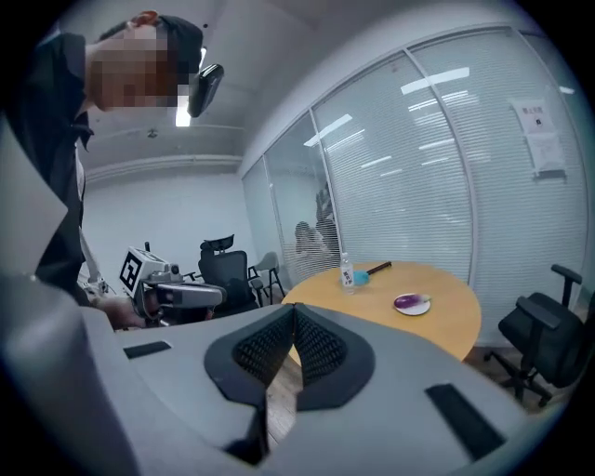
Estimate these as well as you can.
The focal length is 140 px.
For the log: distance between the spot at pixel (259,243) and the spot at pixel (223,175), in m? Answer in JSON.
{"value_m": 1.70}
Where along the depth axis is the spot at pixel (244,231), counting from the camera, in m? Answer in JSON.
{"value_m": 2.93}
Which one is more distant from the lens: the spot at pixel (322,270) or the spot at pixel (271,245)? Answer in JSON.
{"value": "spot at pixel (271,245)"}
Need depth of the spot at pixel (223,175) from the camera. I need it in m. Answer in JSON.
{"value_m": 2.72}
Given 1 m, is the spot at pixel (259,243) nearer the camera than that? Answer in JSON.
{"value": false}
Please give distance of the spot at pixel (244,231) from the spot at pixel (271,245). I need it in m. Answer in JSON.
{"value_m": 0.91}
